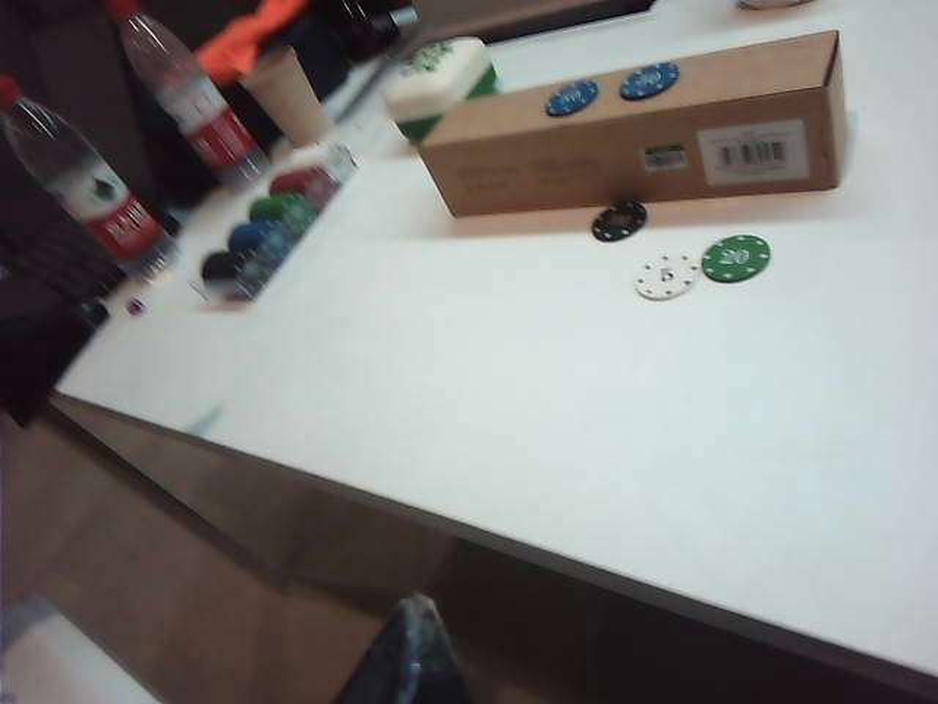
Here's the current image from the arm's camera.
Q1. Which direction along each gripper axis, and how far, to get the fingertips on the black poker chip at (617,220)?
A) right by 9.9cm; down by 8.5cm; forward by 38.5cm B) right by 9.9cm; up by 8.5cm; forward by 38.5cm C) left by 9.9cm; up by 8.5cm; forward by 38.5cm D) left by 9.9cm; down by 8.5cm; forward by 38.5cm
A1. A)

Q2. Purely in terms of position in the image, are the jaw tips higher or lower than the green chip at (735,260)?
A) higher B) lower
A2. B)

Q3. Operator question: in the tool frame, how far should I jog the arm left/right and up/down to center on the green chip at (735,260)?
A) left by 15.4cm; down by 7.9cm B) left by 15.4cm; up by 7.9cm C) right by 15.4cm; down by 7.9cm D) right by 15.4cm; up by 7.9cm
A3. C)

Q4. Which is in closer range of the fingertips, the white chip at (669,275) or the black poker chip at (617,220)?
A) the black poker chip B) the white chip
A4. B)

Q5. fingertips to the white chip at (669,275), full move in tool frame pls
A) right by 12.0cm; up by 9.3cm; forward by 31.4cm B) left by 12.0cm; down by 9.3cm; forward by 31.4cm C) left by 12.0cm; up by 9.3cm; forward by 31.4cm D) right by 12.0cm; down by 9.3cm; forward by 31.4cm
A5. D)

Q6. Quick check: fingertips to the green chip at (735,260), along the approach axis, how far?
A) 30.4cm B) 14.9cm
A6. A)

